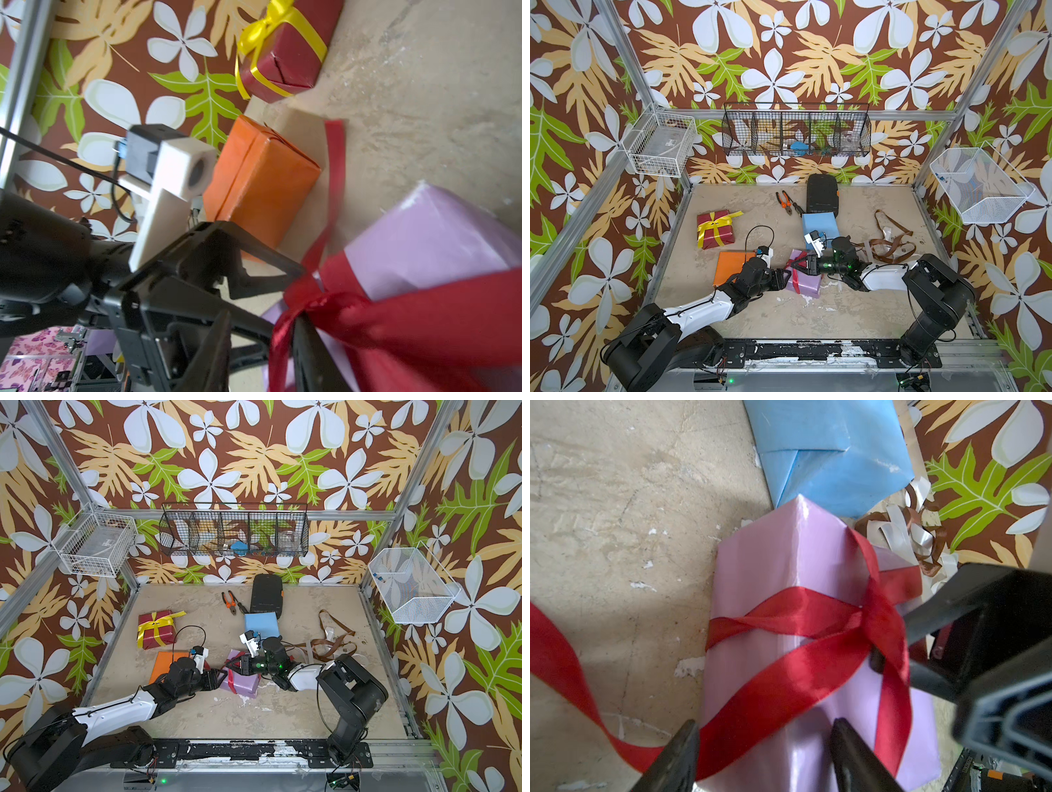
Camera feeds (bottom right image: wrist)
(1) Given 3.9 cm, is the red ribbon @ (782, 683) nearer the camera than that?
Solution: no
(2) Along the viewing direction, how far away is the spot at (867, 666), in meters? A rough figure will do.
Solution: 0.12 m from the camera.
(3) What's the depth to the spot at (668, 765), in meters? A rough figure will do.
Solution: The spot at (668, 765) sits about 0.07 m away.
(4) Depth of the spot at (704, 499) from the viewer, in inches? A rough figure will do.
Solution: 6 in.
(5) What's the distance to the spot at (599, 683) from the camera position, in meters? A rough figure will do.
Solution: 0.10 m.
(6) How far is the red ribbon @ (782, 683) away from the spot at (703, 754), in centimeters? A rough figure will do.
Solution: Just about 5 cm.
